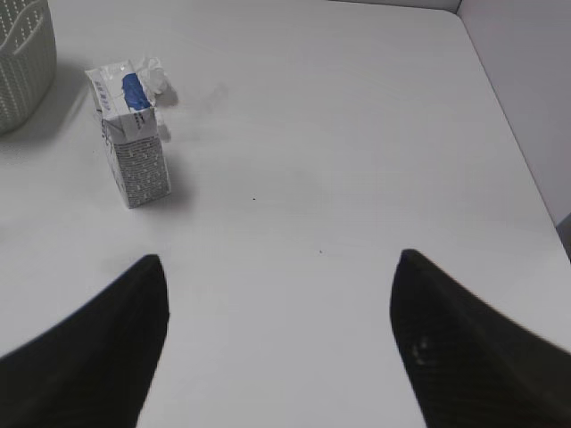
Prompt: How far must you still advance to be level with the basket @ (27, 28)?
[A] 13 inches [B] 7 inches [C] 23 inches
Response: [A]

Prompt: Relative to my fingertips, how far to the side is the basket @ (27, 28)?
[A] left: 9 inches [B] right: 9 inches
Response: [A]

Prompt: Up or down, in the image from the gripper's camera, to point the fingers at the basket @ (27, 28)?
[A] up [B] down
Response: [A]

